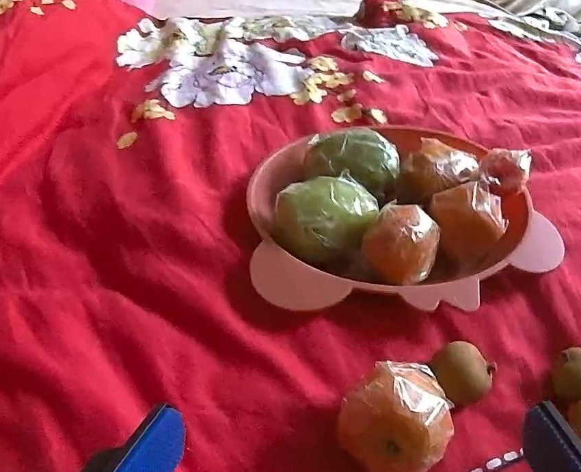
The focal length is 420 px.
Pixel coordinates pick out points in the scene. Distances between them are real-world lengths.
distance from the spot at pixel (292, 113) to the spot at pixel (130, 31) is roughly 11.5 inches
Looking at the spot at pixel (113, 293) and the spot at pixel (80, 76), the one further back is the spot at pixel (80, 76).
The actual distance between the spot at pixel (60, 228) and the spot at pixel (113, 293) is close to 2.8 inches.
Looking at the spot at pixel (342, 461) and the spot at pixel (130, 31), the one further back is the spot at pixel (130, 31).
